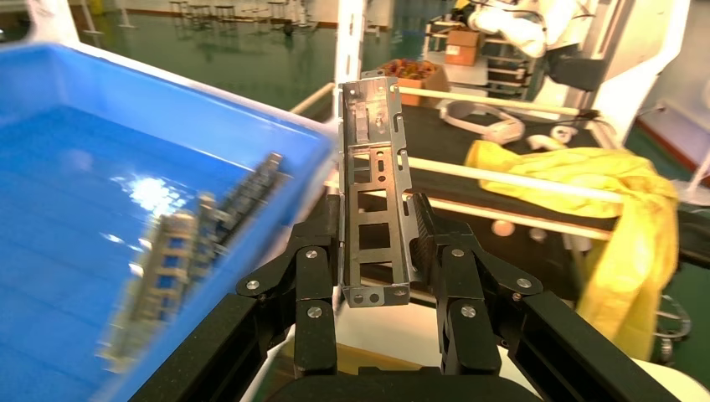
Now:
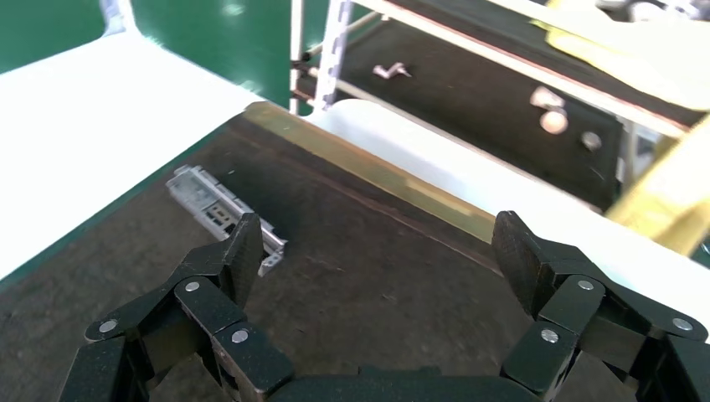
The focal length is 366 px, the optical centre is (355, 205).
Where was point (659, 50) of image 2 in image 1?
[561, 179]
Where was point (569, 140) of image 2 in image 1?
[520, 239]
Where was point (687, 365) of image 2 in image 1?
on the gripper
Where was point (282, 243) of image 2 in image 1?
out of view
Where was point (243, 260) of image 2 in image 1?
on the gripper
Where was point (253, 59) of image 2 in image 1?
hidden
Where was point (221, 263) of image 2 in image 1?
on the gripper
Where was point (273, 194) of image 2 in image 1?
out of view
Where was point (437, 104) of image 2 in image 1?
hidden
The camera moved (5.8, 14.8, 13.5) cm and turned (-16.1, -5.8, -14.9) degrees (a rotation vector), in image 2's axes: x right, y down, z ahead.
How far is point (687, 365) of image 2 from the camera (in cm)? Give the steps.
Match in image 1: it moves with the camera, so can't triangulate
Depth ≈ 7.8 cm
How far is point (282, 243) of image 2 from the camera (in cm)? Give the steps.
Match in image 1: out of view, so can't triangulate
Depth ≈ 32.1 cm
